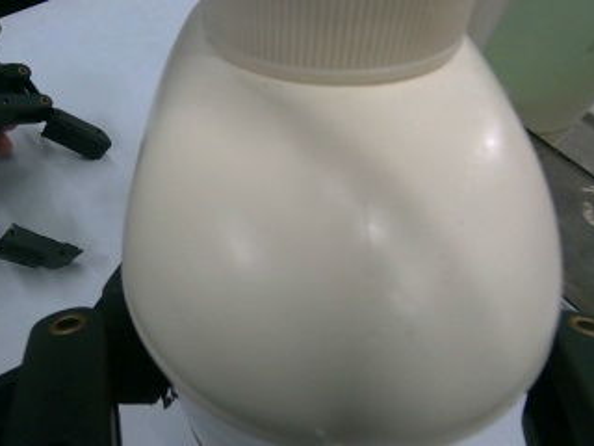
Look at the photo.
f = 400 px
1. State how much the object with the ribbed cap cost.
I can't tell its price from the photo.
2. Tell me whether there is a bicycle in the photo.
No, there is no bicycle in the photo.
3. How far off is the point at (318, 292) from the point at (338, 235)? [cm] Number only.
0.9
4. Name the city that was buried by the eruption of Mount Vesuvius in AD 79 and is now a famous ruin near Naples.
The city was Pompeii.
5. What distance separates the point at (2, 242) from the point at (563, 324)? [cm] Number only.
23.5
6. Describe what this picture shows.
A cream-colored bottle with a ribbed cap is seen up close between dark gripper fingers, with a pale surface, more dark jointed parts and something light green in the background.
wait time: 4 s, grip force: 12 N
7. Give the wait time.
4 s
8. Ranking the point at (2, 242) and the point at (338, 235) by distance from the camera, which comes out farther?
point at (2, 242)
